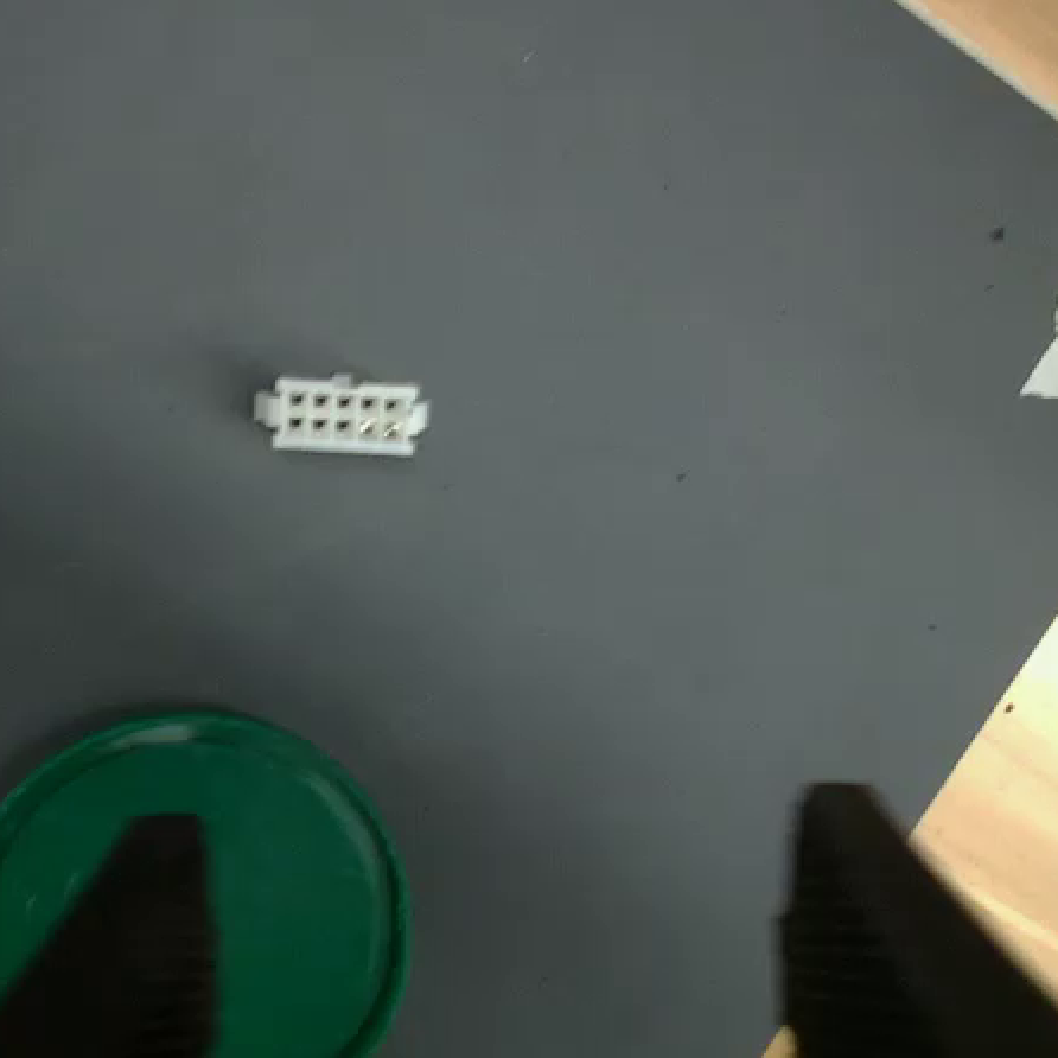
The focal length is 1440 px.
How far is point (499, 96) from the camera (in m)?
0.265
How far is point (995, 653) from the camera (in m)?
0.290
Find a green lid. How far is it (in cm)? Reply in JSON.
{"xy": [311, 897], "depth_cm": 27.8}
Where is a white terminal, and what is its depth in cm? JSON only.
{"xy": [316, 416], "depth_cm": 24.7}
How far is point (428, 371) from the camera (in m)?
0.270
